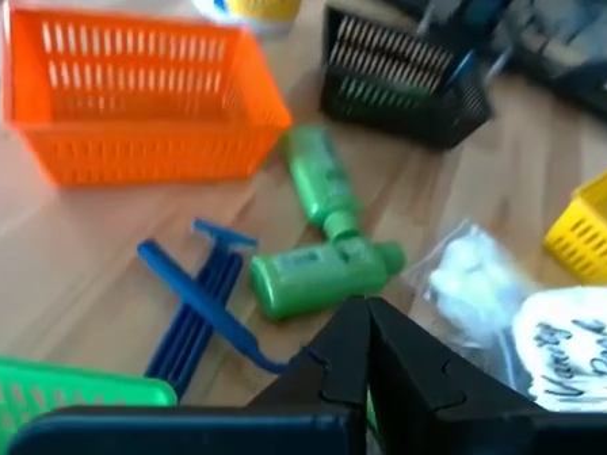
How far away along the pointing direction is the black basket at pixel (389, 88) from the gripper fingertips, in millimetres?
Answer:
Roughly 282 mm.
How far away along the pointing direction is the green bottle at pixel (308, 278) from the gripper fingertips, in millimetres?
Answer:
Roughly 135 mm.
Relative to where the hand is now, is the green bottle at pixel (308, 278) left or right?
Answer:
Left.
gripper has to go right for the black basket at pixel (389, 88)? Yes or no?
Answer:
Yes.
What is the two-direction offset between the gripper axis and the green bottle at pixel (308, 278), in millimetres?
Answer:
Left 20 mm, down 48 mm.
